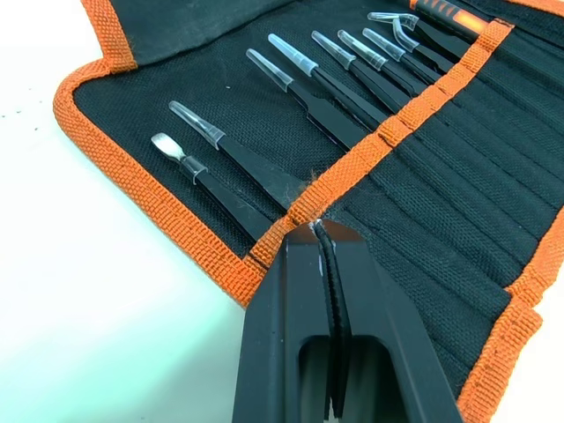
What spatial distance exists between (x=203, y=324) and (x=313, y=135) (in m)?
0.076

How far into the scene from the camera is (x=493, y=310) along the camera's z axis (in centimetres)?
9.6

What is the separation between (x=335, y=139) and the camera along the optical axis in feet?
0.421

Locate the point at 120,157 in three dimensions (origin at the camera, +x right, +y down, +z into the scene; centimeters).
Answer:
(-5.1, -1.8, 11.0)

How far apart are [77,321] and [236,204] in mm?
54

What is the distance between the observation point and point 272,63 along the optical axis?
14.6 cm

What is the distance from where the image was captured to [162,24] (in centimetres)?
13.1

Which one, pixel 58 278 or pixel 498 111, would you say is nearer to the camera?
pixel 58 278

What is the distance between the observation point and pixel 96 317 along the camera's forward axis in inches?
3.75

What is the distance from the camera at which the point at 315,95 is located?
5.55 inches

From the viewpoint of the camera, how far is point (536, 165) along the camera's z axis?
12.7cm

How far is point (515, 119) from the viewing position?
0.458 feet

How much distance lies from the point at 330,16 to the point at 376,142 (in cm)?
7.1

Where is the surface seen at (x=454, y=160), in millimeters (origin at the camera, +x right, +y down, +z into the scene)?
(64, -19, 128)

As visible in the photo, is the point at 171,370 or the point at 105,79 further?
the point at 105,79

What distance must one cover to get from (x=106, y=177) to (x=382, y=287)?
91mm

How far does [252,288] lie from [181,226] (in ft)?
0.091

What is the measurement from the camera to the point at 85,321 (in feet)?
0.311

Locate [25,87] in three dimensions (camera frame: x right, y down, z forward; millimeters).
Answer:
(-93, -46, 125)

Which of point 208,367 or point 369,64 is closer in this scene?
point 208,367

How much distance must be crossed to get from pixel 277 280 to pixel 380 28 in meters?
0.138
